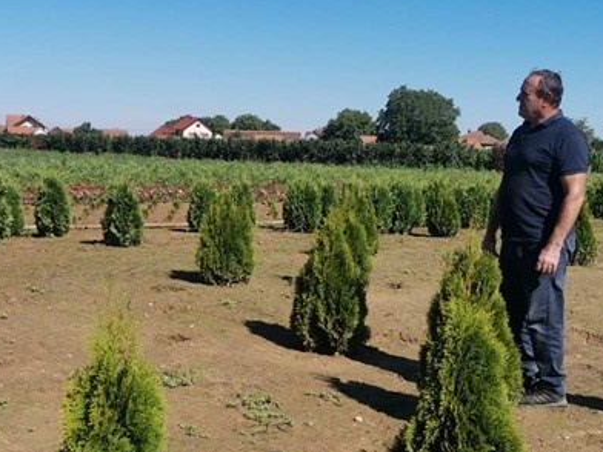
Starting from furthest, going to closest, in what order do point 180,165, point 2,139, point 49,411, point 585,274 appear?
point 2,139, point 180,165, point 585,274, point 49,411

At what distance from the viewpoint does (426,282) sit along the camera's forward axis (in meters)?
13.1

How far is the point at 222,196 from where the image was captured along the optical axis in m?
11.4

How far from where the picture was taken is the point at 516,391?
5578mm

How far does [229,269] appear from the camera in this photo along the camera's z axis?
36.3 feet

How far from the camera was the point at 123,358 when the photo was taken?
295 centimetres

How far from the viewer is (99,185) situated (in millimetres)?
25583

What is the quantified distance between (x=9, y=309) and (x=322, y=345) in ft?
12.5

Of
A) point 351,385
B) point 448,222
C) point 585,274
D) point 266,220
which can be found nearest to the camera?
point 351,385

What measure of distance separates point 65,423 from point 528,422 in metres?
4.21

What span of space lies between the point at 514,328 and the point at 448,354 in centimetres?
249

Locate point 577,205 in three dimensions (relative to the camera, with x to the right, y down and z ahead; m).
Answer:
(1.98, -0.15, 5.86)

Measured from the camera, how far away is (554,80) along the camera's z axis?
19.9 feet

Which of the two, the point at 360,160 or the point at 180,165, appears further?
the point at 360,160

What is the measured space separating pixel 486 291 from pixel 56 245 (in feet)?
36.2

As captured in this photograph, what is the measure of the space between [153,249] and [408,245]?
6733mm

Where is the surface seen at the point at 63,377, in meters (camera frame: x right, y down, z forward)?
(-2.06, 1.32, 6.57)

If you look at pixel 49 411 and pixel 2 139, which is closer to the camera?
pixel 49 411

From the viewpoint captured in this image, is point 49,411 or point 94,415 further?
point 49,411

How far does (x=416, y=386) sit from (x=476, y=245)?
256 centimetres

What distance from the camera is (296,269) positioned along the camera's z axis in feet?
44.6

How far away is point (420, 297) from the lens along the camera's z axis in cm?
1160

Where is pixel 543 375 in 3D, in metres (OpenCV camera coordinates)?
(1.93, 1.21, 6.44)
